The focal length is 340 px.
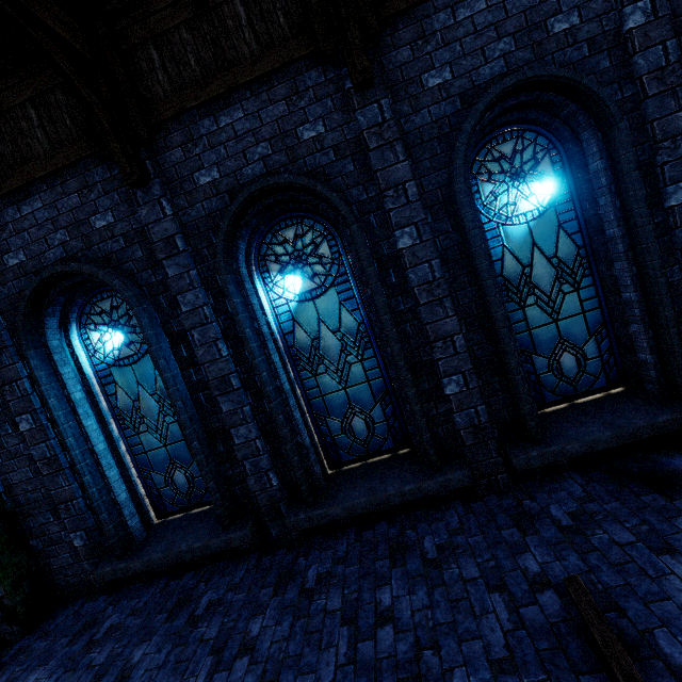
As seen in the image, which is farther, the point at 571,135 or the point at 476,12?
the point at 571,135

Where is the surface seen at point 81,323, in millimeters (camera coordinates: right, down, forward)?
(-3956, -268, 5199)

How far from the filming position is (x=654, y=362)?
411 centimetres

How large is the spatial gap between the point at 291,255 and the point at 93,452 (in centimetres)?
407

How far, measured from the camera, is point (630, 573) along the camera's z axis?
2.97 metres

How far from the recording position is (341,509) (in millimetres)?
4402

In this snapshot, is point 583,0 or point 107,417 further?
point 107,417

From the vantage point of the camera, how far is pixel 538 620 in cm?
286

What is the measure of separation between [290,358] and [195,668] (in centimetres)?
354

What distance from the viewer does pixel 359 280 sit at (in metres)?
4.30

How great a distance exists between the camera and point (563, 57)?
3811mm

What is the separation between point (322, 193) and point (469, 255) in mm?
1899

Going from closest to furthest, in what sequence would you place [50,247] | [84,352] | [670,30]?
[670,30], [50,247], [84,352]

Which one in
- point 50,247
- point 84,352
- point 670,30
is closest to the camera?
point 670,30

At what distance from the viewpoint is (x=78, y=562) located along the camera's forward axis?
535 cm

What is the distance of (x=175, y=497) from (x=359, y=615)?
3.50 m

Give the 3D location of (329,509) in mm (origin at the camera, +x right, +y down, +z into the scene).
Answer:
(-145, 2190, 4422)

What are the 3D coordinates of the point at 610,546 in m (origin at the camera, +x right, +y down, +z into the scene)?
(2.58, 1.97, 3.27)

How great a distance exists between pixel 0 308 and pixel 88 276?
1.52 m

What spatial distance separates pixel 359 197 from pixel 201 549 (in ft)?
16.8

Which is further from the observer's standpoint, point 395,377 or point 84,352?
point 84,352

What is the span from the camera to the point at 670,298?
4.05m

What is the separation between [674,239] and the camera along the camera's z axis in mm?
3943
